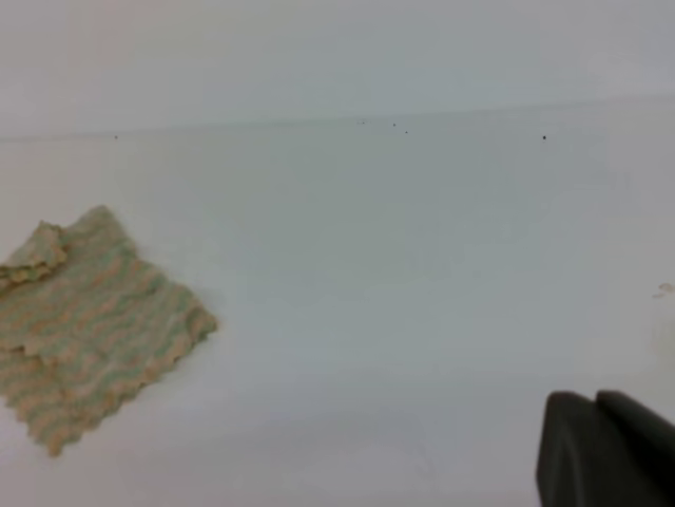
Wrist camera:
The distance from the rag at (90, 322) to point (92, 346) is 2 centimetres.
The vector from point (367, 175) to point (537, 163) has a length of 15 centimetres.
The rag at (90, 322) sits 36 centimetres from the camera.
Seen from the camera, point (177, 364) lies at a depth of 34 centimetres.
In this photo, of point (423, 482) and point (537, 163), the one closer to the camera is point (423, 482).
A straight line from point (177, 364) to point (423, 482) would be 14 centimetres long.
The depth of point (506, 343) is 37 centimetres.
From the lens, point (227, 165) is about 51 centimetres away.
